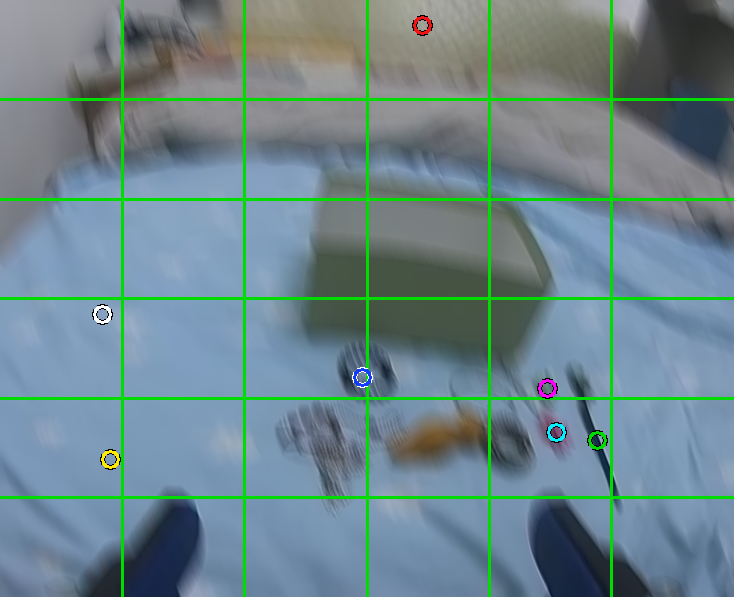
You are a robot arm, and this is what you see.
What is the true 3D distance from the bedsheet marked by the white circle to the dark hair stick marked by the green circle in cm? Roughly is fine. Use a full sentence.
The distance from the bedsheet marked by the white circle to the dark hair stick marked by the green circle is 54 cm.
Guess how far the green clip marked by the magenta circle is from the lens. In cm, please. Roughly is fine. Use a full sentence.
The green clip marked by the magenta circle sits 47 cm from the camera.
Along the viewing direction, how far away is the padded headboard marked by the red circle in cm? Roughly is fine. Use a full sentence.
From the lens, the padded headboard marked by the red circle is about 176 cm away.
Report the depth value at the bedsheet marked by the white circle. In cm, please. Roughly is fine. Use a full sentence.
In this image, the depth of the bedsheet marked by the white circle is roughly 48 cm.
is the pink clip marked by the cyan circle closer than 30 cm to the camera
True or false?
false
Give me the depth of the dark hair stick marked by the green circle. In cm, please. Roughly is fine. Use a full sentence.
The dark hair stick marked by the green circle is at a depth of 42 cm.
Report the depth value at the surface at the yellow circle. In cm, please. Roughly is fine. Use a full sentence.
Looking through the camera, the surface at the yellow circle is about 33 cm away.
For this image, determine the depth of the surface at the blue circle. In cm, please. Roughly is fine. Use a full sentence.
The distance between the lens and the surface at the blue circle is 46 cm.
